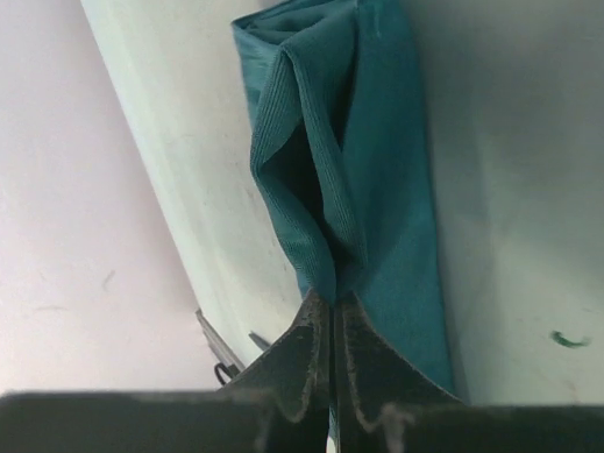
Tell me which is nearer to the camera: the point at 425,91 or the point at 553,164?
the point at 553,164

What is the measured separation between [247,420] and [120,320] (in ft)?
3.019

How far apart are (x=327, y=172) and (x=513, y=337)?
80 mm

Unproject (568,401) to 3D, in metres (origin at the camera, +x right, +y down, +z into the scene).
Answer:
(0.076, 0.050, 0.136)

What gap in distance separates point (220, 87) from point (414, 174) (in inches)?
7.58

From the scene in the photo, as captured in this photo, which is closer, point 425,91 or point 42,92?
point 425,91

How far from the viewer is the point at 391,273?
0.154m

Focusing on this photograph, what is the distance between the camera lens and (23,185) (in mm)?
790

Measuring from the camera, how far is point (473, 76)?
124mm

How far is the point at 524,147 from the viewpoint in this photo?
118 millimetres

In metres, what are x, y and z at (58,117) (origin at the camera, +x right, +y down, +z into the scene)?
(-0.369, -0.167, 0.794)

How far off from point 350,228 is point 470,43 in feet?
0.178

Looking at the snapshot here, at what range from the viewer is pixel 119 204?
33.55 inches

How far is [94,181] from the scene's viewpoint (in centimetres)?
83.1

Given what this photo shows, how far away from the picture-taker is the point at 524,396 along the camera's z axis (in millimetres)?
153

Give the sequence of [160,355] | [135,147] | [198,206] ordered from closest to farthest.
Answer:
[198,206]
[135,147]
[160,355]

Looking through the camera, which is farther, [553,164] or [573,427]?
[553,164]

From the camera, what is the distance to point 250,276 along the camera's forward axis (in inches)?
16.93

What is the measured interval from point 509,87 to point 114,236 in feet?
2.708

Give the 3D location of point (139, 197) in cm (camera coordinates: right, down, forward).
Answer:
(-27.1, -4.8, 86.3)

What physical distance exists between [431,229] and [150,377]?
87.2 cm

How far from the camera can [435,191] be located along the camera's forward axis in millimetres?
156

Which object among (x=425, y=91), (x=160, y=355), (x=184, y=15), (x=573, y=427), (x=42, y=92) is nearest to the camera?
(x=573, y=427)
